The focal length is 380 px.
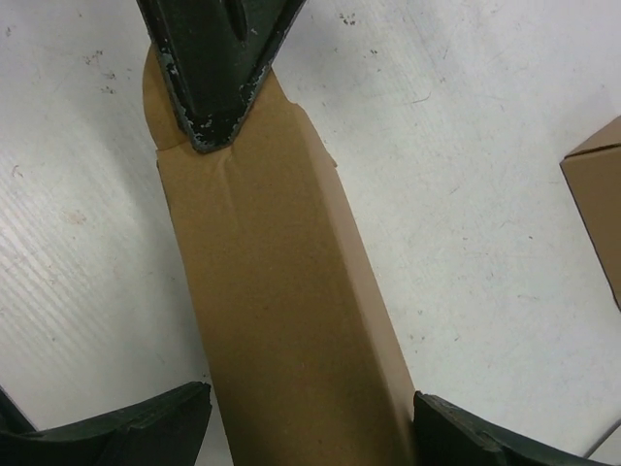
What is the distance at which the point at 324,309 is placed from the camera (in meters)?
0.112

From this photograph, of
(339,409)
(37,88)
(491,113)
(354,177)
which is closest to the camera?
(339,409)

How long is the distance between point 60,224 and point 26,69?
0.074 meters

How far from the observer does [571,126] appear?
0.322 meters

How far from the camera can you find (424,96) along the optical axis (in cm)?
26.4

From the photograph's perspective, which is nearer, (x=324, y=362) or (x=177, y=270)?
(x=324, y=362)

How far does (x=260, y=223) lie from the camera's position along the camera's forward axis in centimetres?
12.0

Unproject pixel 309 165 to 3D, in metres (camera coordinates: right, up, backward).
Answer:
(0.000, 0.020, -0.118)

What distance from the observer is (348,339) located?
0.362 ft

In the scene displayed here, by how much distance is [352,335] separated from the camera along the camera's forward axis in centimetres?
11.0

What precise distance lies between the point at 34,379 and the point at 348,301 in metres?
0.158

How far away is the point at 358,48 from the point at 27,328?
0.789 ft

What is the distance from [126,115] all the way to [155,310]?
0.100 m

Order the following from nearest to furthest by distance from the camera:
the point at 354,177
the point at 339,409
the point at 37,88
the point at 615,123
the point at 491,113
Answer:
the point at 339,409
the point at 37,88
the point at 354,177
the point at 491,113
the point at 615,123

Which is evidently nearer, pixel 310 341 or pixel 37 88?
pixel 310 341

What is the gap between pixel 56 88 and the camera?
7.13 inches

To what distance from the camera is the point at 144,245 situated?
0.634 feet

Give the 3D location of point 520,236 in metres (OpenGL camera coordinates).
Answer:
(0.165, -0.004, -0.295)

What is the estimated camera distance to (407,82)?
0.259 metres

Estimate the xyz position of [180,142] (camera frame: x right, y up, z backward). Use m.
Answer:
(-0.041, 0.029, -0.124)

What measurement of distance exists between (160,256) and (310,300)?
4.46 inches

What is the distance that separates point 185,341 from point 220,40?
0.151m

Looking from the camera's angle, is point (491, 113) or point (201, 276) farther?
point (491, 113)
